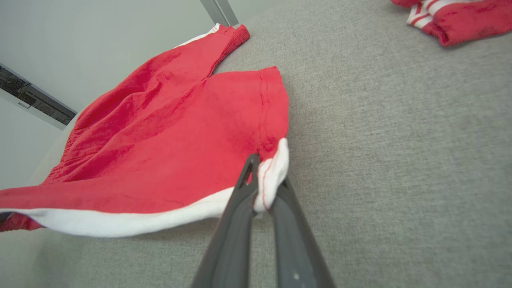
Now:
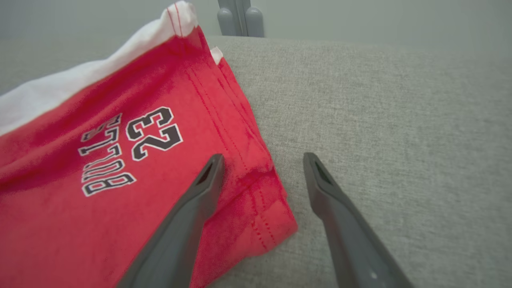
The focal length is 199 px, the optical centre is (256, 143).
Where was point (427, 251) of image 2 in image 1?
[299, 28]
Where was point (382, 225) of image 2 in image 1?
[283, 32]
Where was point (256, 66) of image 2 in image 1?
[236, 25]
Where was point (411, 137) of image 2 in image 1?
[298, 9]
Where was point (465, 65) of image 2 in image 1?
out of view
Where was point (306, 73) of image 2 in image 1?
[257, 16]
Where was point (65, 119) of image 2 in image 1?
[167, 59]
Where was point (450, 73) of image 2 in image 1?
out of view
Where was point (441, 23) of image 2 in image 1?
out of view
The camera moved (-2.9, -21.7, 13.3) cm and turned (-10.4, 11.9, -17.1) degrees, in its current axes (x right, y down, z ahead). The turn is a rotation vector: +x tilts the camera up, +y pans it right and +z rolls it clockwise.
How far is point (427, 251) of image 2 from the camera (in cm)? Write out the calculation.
Same point in image 1: (299, 28)
Lens distortion: too large to triangulate
Estimated depth ≈ 8.9 cm
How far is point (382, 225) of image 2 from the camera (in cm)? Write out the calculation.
Same point in image 1: (283, 32)
Lens distortion: small
Without the rotation = (283, 32) rotated by (10.4, -11.9, 17.1) degrees = (283, -9)
Disparity in y = -9 − 225 = -234 px
Pixels from centre = -9 − 143 = -152 px
Depth = (focal length × move down − pixels from centre × move ahead) ÷ disparity = (199 × (-21.7) − (-152) × 13.3) ÷ (-234) = (-4318.3 − (-2021.6)) ÷ (-234) = -2296.7 ÷ (-234) = 9.8 cm
